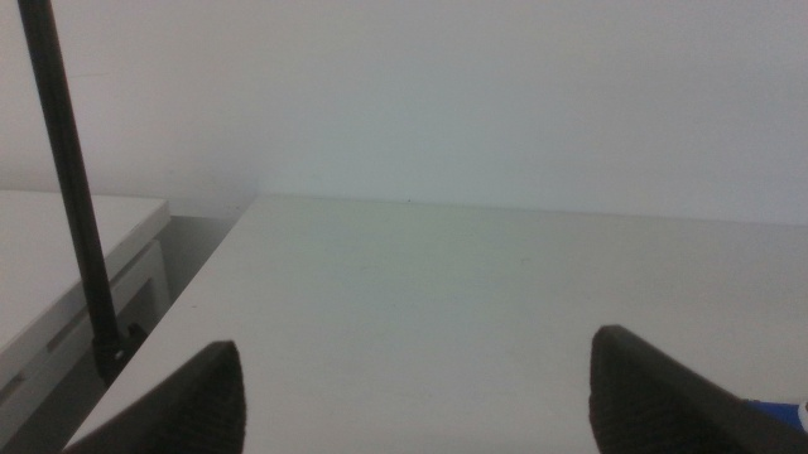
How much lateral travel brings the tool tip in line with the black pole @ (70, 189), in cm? left by 25.3 centimeters
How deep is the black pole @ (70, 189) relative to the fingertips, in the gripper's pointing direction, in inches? 12.3 inches
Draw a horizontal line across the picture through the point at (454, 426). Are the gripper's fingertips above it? yes
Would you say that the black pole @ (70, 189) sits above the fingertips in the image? yes
